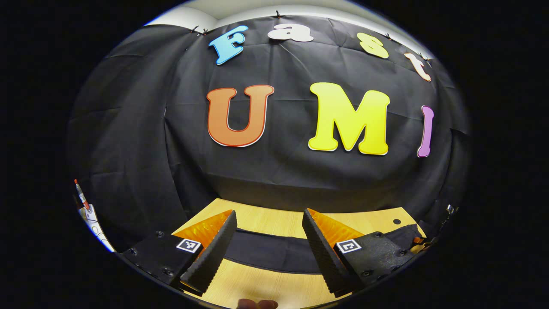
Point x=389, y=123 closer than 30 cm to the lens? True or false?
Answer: false
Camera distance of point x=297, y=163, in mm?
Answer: Maybe 509 mm.
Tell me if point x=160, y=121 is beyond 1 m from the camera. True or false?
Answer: false
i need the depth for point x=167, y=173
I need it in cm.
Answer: About 58.7 cm from the camera.
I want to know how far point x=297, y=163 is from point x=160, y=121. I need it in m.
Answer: Roughly 0.746 m in a straight line.
